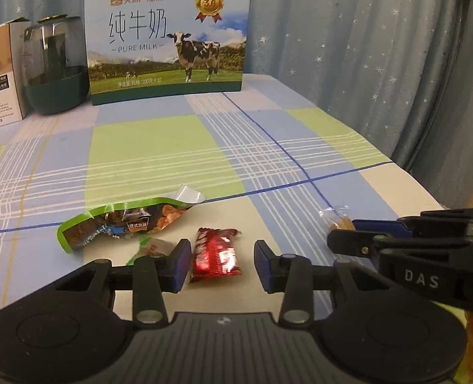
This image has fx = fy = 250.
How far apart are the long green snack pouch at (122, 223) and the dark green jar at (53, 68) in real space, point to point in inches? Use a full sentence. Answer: The straight-line distance between the long green snack pouch at (122, 223) and the dark green jar at (53, 68) is 12.8 inches.
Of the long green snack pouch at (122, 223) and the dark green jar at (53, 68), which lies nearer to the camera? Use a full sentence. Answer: Comparing how far the long green snack pouch at (122, 223) and the dark green jar at (53, 68) are from the camera, the nearer is the long green snack pouch.
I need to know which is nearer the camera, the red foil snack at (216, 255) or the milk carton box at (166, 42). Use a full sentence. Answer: Of the two, the red foil snack at (216, 255) and the milk carton box at (166, 42), the one nearest the camera is the red foil snack.
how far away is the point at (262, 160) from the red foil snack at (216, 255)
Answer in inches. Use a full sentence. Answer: The point at (262, 160) lies at a distance from the red foil snack at (216, 255) of about 5.8 inches.
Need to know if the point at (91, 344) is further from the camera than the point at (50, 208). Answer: no
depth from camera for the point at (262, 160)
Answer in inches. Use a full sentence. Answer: The range from the camera to the point at (262, 160) is 10.8 inches.
